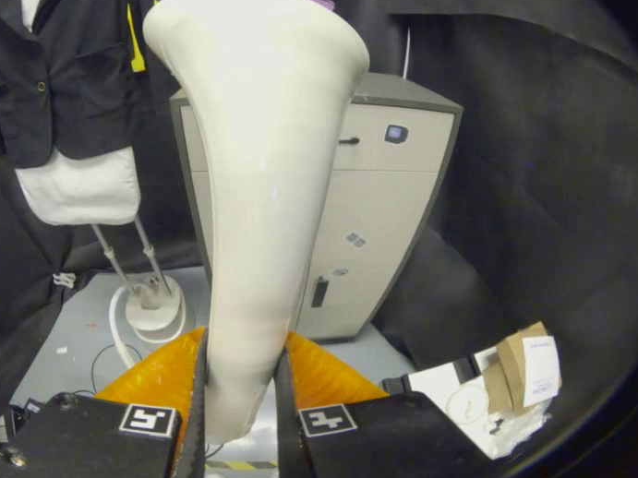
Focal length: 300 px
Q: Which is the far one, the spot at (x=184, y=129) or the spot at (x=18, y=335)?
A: spot at (x=18, y=335)
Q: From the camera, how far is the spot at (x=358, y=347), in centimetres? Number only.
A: 122.0
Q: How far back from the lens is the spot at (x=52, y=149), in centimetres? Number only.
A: 38.6
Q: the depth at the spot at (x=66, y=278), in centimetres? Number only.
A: 123.0
